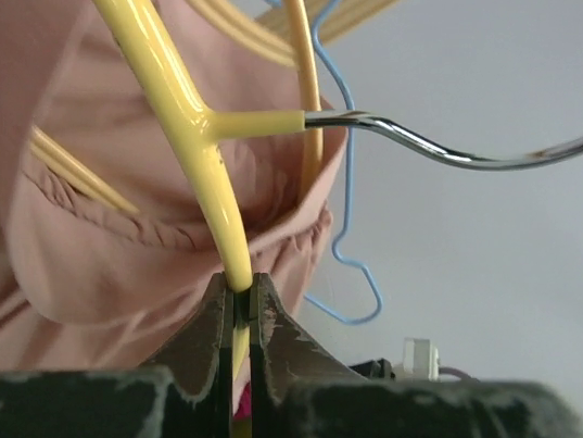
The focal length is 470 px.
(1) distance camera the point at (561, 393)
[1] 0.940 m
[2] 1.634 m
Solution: [1] 0.940 m
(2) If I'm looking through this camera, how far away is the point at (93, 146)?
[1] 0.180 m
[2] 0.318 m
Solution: [1] 0.180 m
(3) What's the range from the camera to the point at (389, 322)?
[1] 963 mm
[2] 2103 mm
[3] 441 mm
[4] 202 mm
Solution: [1] 963 mm
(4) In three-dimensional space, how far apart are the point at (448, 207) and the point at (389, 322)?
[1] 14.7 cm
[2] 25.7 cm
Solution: [2] 25.7 cm
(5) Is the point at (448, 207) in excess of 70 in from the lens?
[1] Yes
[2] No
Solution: [2] No
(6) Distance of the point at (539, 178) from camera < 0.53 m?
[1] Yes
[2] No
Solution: [2] No
